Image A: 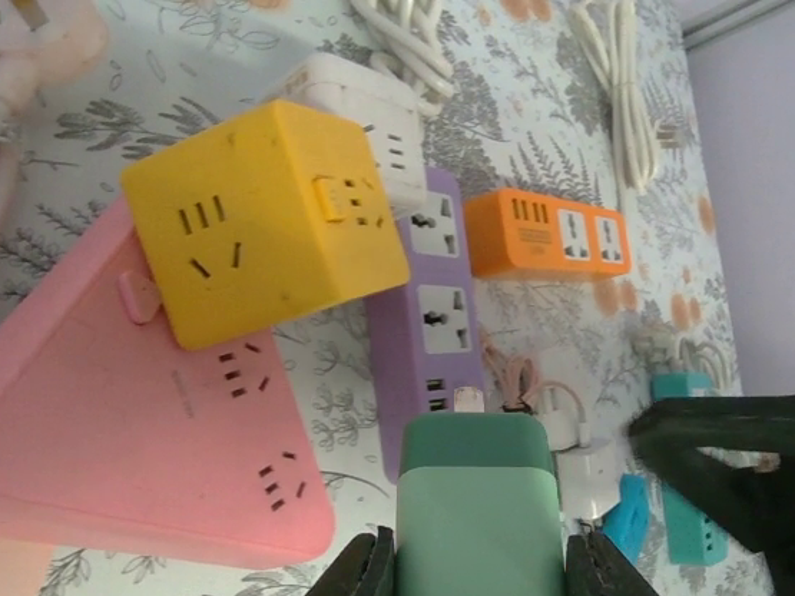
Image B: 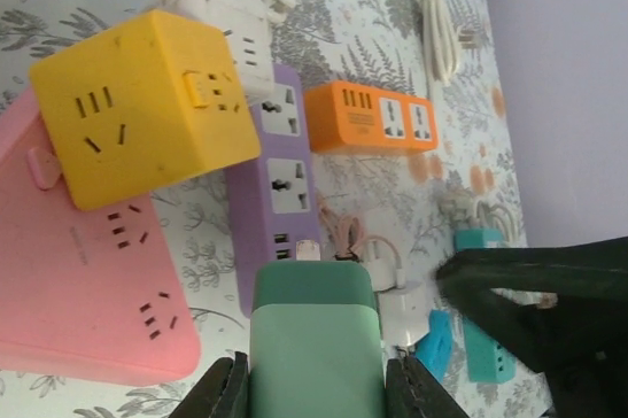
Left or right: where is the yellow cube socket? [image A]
Left

